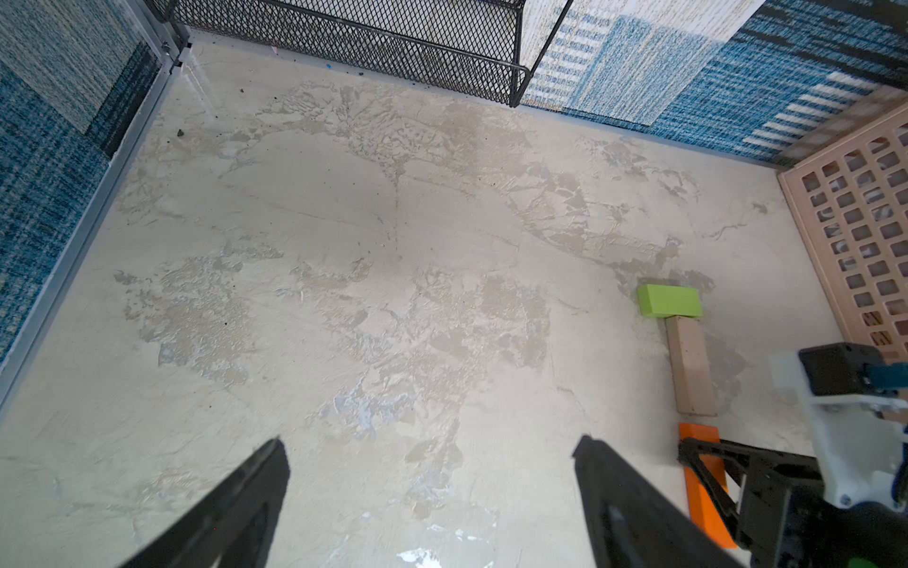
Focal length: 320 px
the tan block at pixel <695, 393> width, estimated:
4 cm
